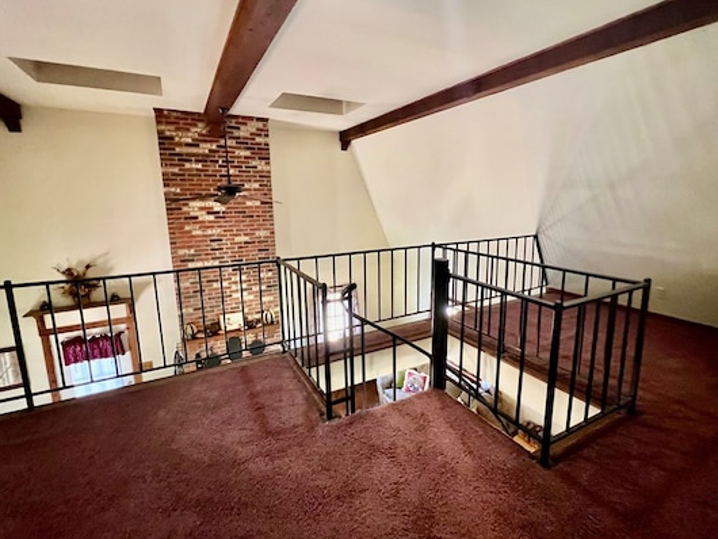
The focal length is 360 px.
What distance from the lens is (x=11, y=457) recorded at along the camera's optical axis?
2086mm

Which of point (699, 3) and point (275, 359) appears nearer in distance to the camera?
point (699, 3)

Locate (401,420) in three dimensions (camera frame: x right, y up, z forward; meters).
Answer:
(0.27, -0.92, 2.23)

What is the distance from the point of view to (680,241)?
3338mm

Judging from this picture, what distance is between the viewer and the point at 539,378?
3.07 meters

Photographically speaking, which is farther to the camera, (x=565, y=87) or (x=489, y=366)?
(x=489, y=366)

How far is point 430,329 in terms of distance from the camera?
4.35 meters

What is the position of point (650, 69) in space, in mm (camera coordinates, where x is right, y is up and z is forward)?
(1986, 1358, 2351)

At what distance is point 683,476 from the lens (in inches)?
68.0

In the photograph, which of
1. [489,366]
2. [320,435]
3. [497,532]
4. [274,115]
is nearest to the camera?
[497,532]

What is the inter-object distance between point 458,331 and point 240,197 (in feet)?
12.2

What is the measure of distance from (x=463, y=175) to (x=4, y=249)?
6.03m

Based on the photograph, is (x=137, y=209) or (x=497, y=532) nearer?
(x=497, y=532)

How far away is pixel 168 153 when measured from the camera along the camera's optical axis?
4.93 meters

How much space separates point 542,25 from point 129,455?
3.61 m

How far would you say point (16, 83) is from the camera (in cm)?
370

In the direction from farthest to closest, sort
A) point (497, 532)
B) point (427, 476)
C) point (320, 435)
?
point (320, 435) > point (427, 476) > point (497, 532)

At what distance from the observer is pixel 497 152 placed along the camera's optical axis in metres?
3.99

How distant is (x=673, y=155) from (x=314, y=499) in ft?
11.4

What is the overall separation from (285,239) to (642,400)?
201 inches

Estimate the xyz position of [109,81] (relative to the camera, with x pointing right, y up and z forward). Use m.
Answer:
(-2.66, 2.01, 3.92)

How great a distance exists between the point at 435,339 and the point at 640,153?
7.64 ft

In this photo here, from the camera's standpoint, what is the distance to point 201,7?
2.21m
